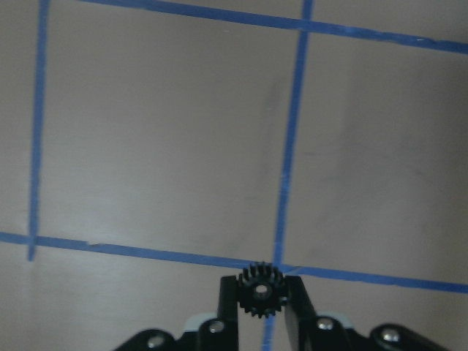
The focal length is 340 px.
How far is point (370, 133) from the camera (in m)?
0.330
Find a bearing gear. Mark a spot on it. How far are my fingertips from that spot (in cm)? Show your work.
Where the fingertips would meet: pixel (260, 297), depth ≈ 16.0 cm
Bearing gear: pixel (262, 285), depth ≈ 14.6 cm
Forward = object depth − fingertip depth = 14.6 − 16.0 = -1.4 cm
Right of the fingertips ≈ 0.0 cm
Down from the fingertips ≈ -1.0 cm
Distance = √(forward² + right² + down²) = √((-1.4)² + 0.0² + (-1.0)²) = 1.7 cm
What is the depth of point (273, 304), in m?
0.136
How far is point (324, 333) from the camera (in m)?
0.109
